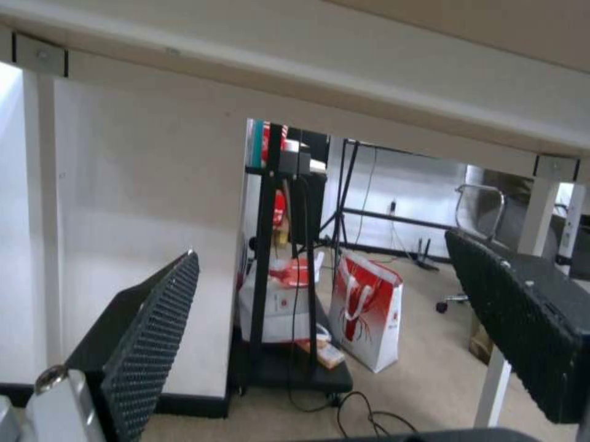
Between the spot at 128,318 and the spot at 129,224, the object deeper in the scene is the spot at 129,224.
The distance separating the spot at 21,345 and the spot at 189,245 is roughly 48 centimeters.
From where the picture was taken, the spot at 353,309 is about 128 centimeters away.
